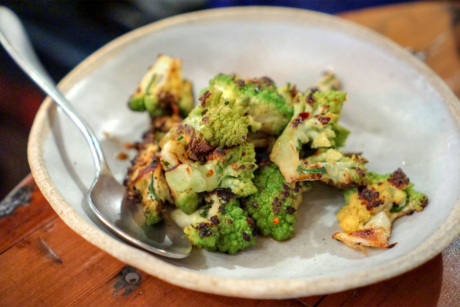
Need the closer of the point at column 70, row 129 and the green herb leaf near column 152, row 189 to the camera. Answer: the green herb leaf near column 152, row 189
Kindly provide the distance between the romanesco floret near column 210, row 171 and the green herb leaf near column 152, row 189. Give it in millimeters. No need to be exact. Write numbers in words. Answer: thirty-six millimetres
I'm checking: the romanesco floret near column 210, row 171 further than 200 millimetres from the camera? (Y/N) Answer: Y
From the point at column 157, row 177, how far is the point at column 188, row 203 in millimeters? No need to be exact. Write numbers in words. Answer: twenty-two millimetres
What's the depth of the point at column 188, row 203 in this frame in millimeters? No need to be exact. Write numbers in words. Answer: two hundred fifty-three millimetres
